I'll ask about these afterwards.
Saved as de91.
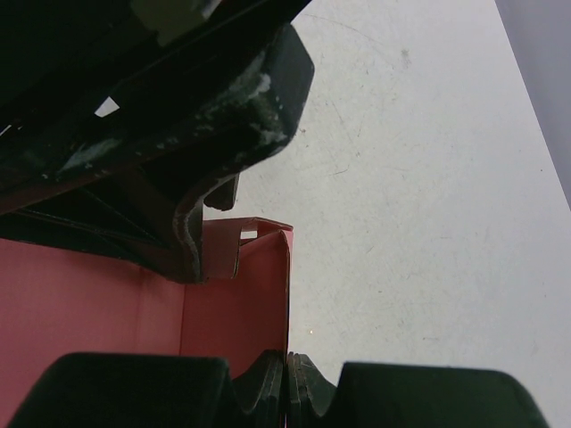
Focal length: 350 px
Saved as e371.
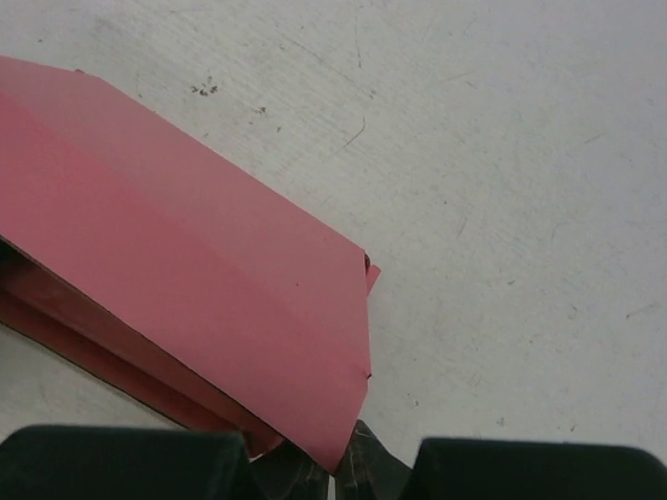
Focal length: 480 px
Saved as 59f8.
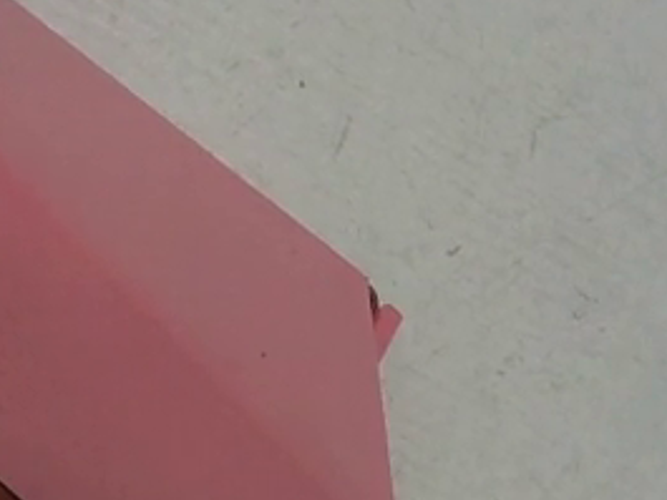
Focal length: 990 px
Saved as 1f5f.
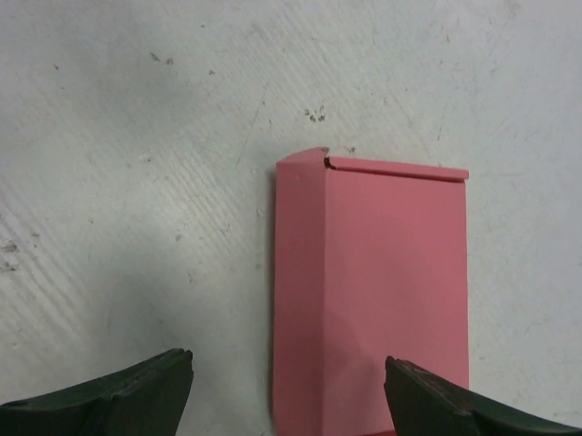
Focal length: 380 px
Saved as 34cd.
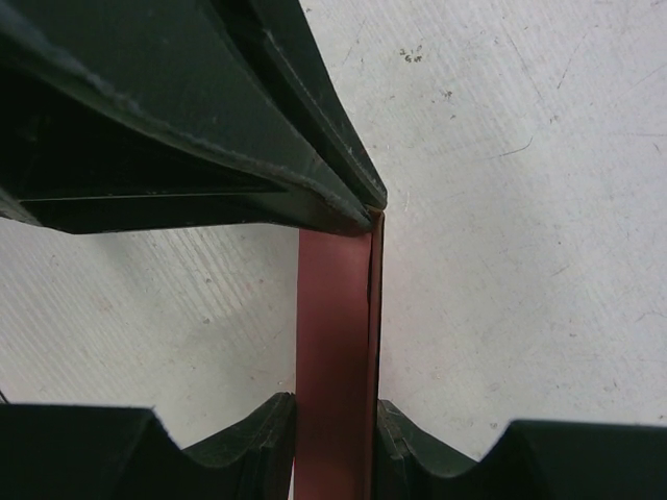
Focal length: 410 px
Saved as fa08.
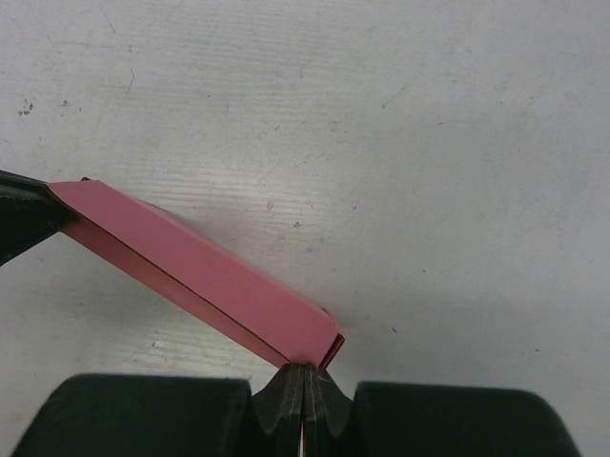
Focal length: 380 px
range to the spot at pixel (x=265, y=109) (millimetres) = 243
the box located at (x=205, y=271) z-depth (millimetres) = 152
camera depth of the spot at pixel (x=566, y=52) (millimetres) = 242
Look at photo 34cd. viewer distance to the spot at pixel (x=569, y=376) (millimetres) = 218
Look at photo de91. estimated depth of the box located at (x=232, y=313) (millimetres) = 160
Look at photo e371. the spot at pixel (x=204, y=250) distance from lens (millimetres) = 113
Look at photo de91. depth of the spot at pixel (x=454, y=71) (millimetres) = 371
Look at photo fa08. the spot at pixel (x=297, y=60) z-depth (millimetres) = 246
